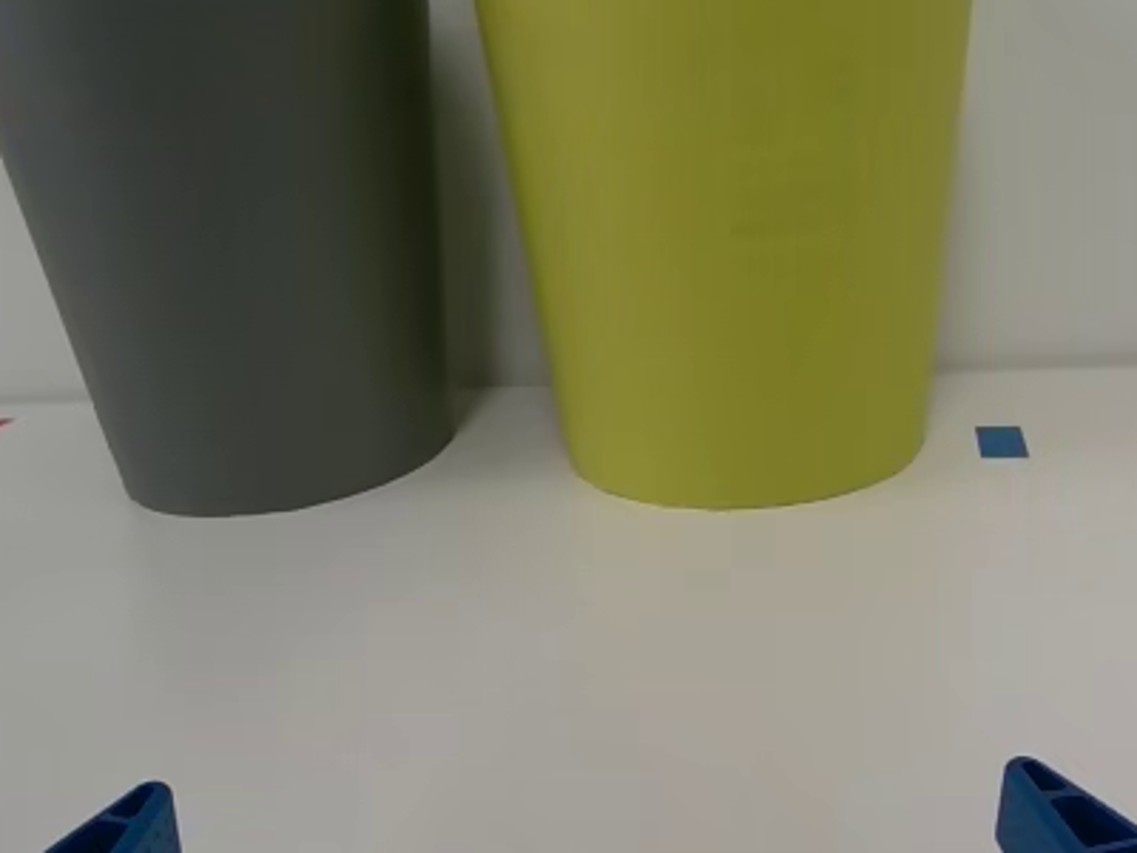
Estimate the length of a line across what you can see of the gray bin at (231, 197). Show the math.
Actual size ≈ 16.5 cm
Opposite edges: (30, 223), (436, 205)
Apparent size = √((436 − 30)² + (223 − 205)²) = 406 px
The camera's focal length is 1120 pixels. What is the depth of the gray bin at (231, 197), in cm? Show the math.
Distance from the camera = focal length × actual size ÷ apparent size = 1120 × 16.5 ÷ 406 = 45.5 cm
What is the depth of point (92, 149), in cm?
41.0
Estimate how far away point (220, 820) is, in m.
0.28
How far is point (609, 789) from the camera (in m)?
0.28
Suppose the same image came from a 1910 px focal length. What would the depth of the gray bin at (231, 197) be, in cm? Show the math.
Distance from the camera = focal length × actual size ÷ apparent size = 1910 × 16.5 ÷ 406 = 77.6 cm
